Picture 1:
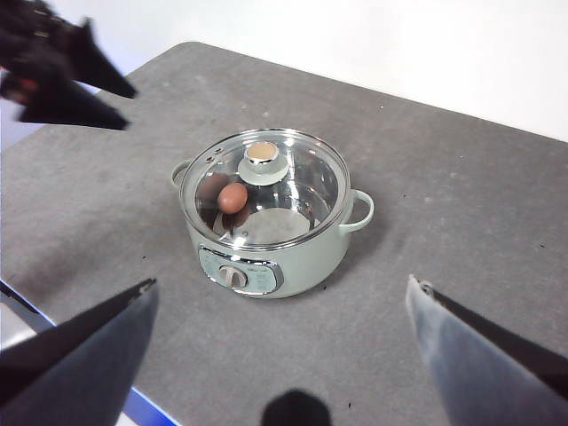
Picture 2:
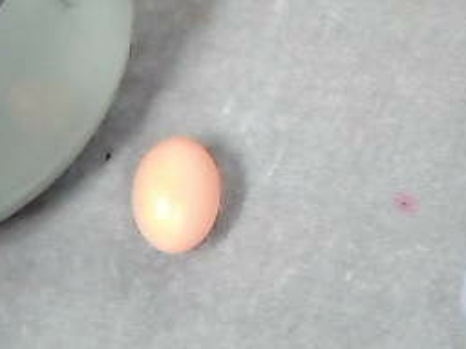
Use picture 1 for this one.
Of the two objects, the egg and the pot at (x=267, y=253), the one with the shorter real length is the egg.
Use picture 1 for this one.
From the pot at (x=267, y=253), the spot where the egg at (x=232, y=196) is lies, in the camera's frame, 2.4 inches left, 2.9 inches up and 5.1 inches forward.
